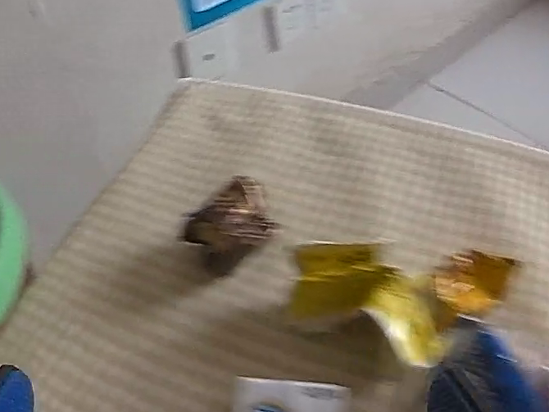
If the picture were mirrored top-to-bottom, would the yellow wrapper at (352, 299) then sit nearer the top edge than the brown wrapper at (229, 224)?

yes

If the brown wrapper at (229, 224) were turned to face toward the yellow wrapper at (352, 299), which way would it face in the image, left or right?

right

Suppose the gripper picks items starting from the bottom of the frame and working up. Which of the brown wrapper at (229, 224) or the yellow wrapper at (352, 299) does it pick first?

the yellow wrapper

After a left-right flip of the image, is the yellow wrapper at (352, 299) to the right or left of the brown wrapper at (229, 224)?

left

